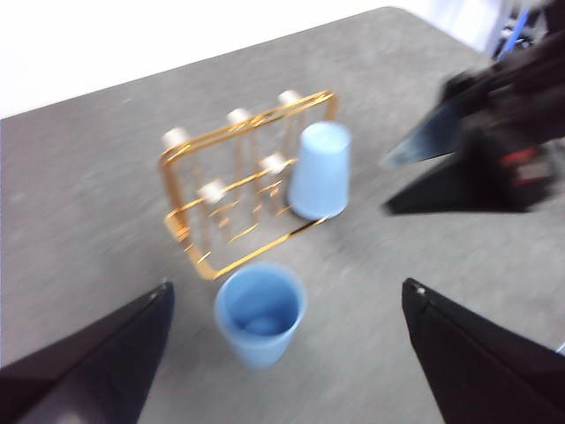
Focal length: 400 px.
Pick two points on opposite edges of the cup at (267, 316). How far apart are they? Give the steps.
True size ≈ 8.2 cm
Opposite edges: (221, 286), (293, 334)
Size in the image = √((293 − 221)² + (334 − 286)²) = 87 px
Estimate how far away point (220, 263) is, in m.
0.54
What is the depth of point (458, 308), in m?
0.11
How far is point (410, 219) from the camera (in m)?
0.61
